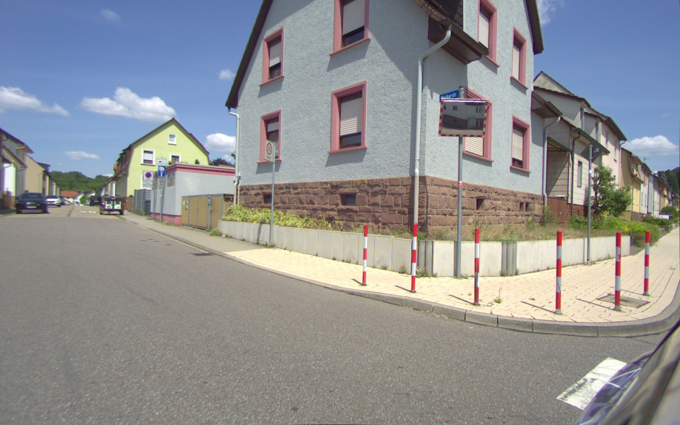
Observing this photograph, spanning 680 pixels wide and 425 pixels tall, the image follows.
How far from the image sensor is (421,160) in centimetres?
813

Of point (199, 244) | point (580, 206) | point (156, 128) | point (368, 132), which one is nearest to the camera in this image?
point (368, 132)

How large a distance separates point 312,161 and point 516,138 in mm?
7288

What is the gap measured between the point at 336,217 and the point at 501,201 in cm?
532

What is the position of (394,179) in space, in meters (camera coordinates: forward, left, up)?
(8.66, -1.46, 0.69)

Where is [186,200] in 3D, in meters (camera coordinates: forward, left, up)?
(18.34, 7.77, 0.39)

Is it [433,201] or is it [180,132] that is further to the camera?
[180,132]

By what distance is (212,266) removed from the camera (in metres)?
7.81

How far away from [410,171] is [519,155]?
665 cm

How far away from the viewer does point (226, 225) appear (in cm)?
1339

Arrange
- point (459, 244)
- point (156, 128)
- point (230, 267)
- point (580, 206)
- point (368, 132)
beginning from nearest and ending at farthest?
point (459, 244) < point (230, 267) < point (368, 132) < point (580, 206) < point (156, 128)

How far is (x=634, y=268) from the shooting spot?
877cm

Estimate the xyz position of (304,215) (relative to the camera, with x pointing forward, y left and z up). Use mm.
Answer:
(11192, 981, -208)

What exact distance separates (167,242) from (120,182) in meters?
40.4

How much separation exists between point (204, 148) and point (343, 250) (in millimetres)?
40130

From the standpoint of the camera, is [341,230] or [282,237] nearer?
[341,230]

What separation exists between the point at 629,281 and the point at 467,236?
10.5 feet

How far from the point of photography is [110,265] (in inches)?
295

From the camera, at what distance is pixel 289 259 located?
869 centimetres

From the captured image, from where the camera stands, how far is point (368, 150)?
30.7ft

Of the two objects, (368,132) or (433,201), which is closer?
(433,201)

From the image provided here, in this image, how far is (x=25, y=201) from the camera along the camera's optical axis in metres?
25.9

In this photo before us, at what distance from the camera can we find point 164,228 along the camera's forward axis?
668 inches
